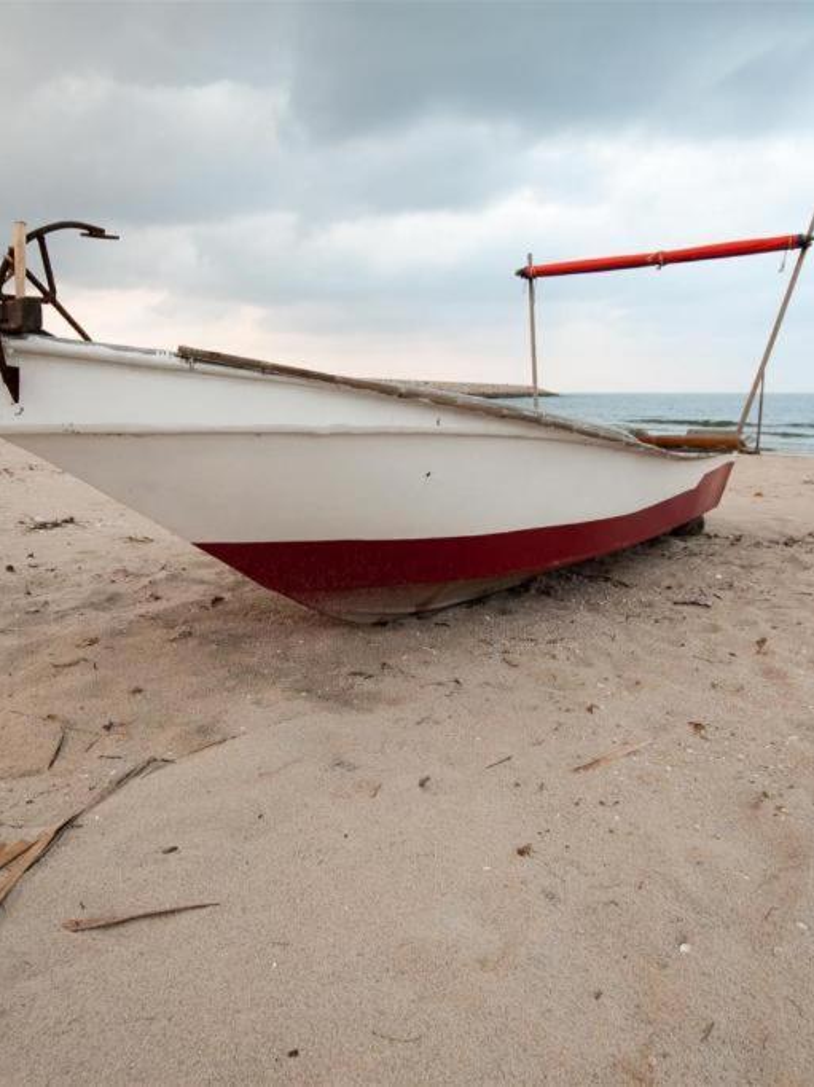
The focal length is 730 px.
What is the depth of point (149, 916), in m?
1.704
